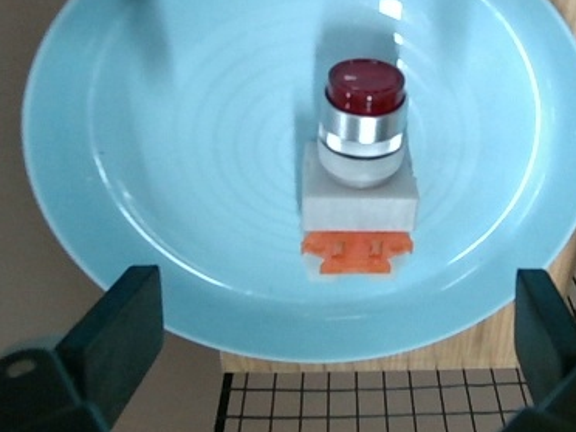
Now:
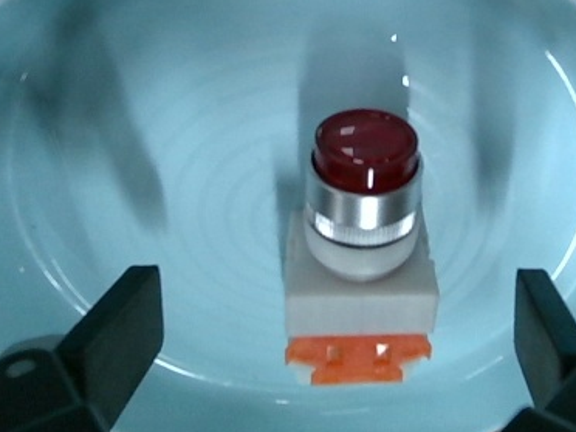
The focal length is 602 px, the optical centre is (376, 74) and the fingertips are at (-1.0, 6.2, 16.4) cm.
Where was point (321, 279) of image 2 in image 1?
[330, 186]
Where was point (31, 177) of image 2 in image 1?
[106, 112]
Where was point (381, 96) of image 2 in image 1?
[378, 49]
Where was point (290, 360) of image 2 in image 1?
[305, 251]
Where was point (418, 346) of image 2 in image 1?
[403, 242]
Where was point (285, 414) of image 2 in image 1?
[296, 321]
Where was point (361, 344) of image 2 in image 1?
[359, 240]
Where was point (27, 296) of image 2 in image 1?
[96, 206]
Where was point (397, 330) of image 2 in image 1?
[387, 228]
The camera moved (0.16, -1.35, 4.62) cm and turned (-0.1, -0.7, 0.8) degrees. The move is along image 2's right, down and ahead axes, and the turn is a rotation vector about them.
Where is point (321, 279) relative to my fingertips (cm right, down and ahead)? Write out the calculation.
Match in image 1: (330, 186)
Lens distortion: small
Without the rotation = (330, 186) rotated by (0.1, 0.7, -0.8) degrees = (339, 185)
Parallax in y = 185 − 279 = -94 px
Pixels from centre = 185 − 74 = 111 px
Depth = (focal length × move down − pixels from centre × move ahead) ÷ parallax = (602 × (-1.35) − 111 × 4.62) ÷ (-94) = (-812.7 − 512.82) ÷ (-94) = -1325.52 ÷ (-94) = 14.1 cm
Right of the camera = (x − centre x) × depth ÷ focal length = (321 − 376) × 14.1 ÷ 602 = -1.3 cm
Down from the camera = (y − centre y) × depth ÷ focal length = (279 − 74) × 14.1 ÷ 602 = 4.8 cm
From the fingertips = (right, down, depth) − fingertips = (-1.3, 4.8, 14.1) − (-1.0, 6.2, 16.4) = (-0.3, -1.4, -2.3) cm
Between the fingers? maybe
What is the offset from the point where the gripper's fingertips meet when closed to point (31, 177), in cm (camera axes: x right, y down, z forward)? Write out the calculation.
Match in image 1: (106, 112)
Lens distortion: small
Without the rotation = (106, 112) rotated by (0.1, 0.7, -0.8) degrees = (115, 114)
Parallax in x = 115 − 31 = 84 px
Pixels from centre = 115 − 376 = -261 px
Depth = (focal length × move right − pixels from centre × move ahead) ÷ parallax = (602 × 0.16 − (-261) × 4.62) ÷ 84 = (96.32 − (-1205.82)) ÷ 84 = 1302.14 ÷ 84 = 15.5 cm
Right of the camera = (x − centre x) × depth ÷ focal length = (31 − 376) × 15.5 ÷ 602 = -8.9 cm
Down from the camera = (y − centre y) × depth ÷ focal length = (177 − 74) × 15.5 ÷ 602 = 2.7 cm
From the fingertips = (right, down, depth) − fingertips = (-8.9, 2.7, 15.5) − (-1.0, 6.2, 16.4) = (-7.9, -3.5, -0.9) cm
Between the fingers? no
